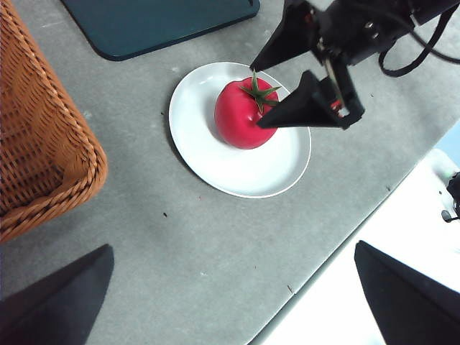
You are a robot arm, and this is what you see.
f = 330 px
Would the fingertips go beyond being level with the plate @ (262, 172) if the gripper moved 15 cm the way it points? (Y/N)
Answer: N.
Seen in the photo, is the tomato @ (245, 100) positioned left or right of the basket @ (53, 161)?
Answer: Right.
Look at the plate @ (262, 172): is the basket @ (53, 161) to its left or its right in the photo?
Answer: Left.
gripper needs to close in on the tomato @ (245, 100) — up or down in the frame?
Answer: Up.
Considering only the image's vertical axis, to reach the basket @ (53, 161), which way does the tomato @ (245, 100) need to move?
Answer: Down.
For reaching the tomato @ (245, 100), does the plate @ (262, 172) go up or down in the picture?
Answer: Up.
